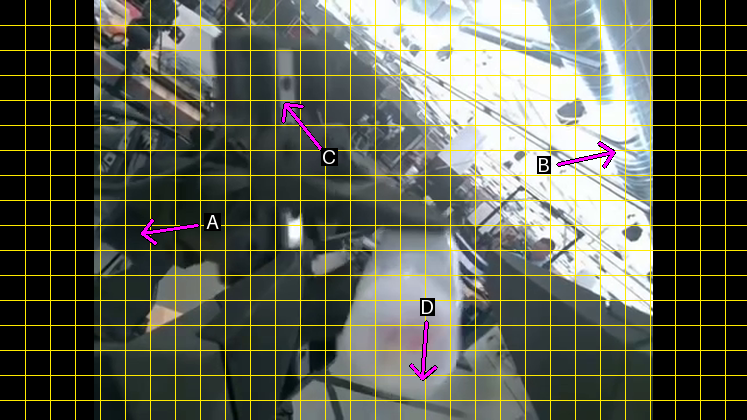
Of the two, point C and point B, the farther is point B.
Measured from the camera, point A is 0.239m away.
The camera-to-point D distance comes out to 0.104m.
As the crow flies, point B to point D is 3.517m.
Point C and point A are 0.145m apart.
